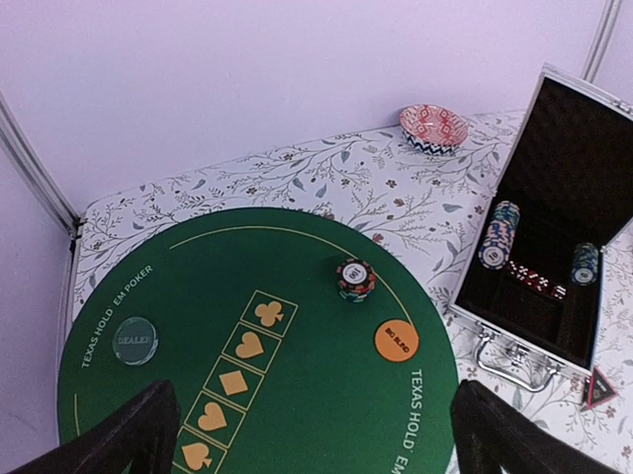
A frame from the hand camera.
* **deeper of the surface at [482, 396] and the surface at [404, 28]:** the surface at [404, 28]
* **the surface at [254, 428] → the surface at [173, 174] length:** 417mm
* **the surface at [173, 174] distance from lens:** 532mm
* **depth to the surface at [287, 456]:** 279mm
* **the surface at [290, 52] range from camera:** 437mm
* **the surface at [254, 428] depth value:** 297mm
